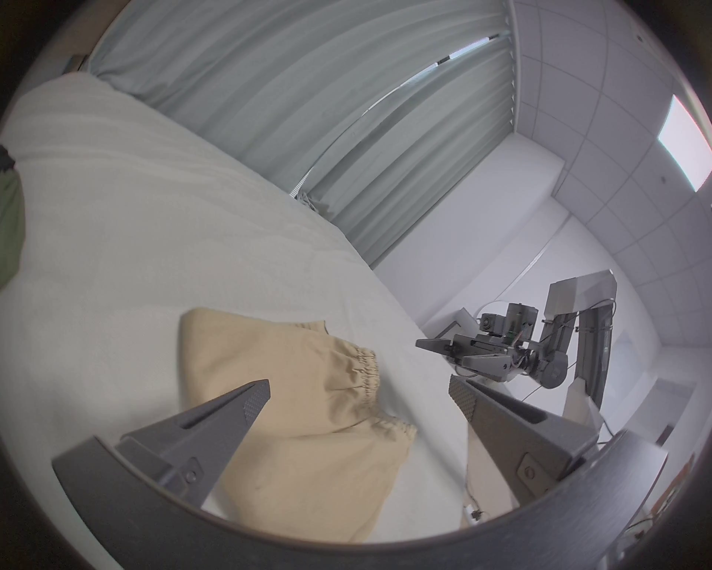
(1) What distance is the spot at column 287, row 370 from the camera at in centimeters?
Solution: Somewhere near 18.8 cm.
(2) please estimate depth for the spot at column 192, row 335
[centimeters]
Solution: It's roughly 13.5 cm from the lens.
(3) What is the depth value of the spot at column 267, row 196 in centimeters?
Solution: About 71.8 cm.
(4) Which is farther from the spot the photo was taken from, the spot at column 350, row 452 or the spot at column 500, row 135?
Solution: I think the spot at column 500, row 135.
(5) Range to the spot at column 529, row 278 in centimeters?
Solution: Estimated at 200.4 cm.
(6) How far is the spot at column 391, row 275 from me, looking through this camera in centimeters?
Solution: That's 220.4 cm.
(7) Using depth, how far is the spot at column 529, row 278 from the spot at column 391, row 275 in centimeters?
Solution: 189.4 cm or so.
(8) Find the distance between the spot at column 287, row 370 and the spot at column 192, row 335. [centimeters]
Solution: I'd say 10.0 cm.
